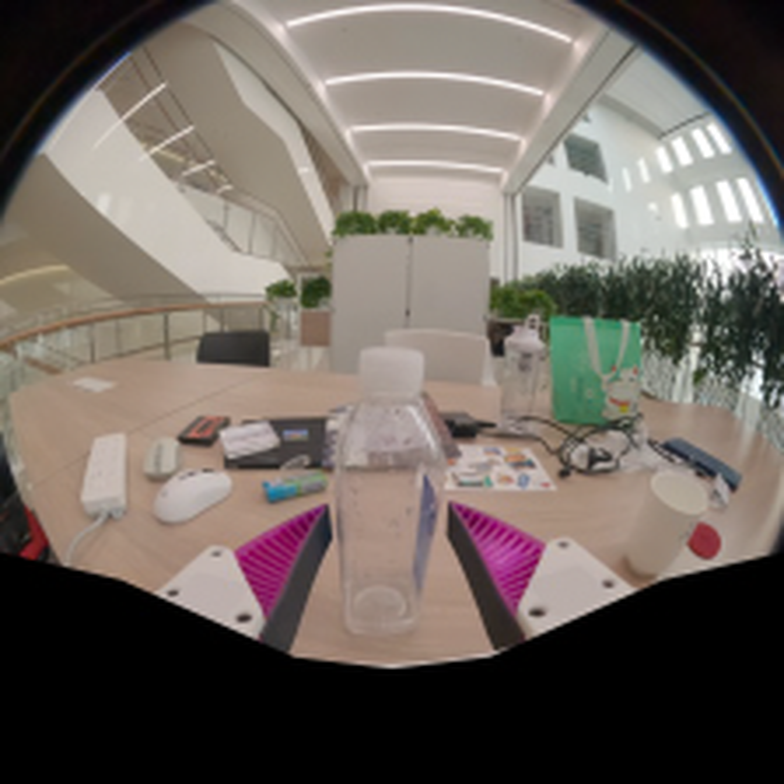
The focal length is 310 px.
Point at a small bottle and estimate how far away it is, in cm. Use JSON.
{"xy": [390, 463], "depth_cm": 13.5}
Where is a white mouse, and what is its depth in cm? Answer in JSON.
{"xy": [187, 495], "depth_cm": 27.7}
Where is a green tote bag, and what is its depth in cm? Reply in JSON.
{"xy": [593, 362], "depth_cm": 59.6}
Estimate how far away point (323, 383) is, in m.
0.94
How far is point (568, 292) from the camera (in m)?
3.91
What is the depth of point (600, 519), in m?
0.30
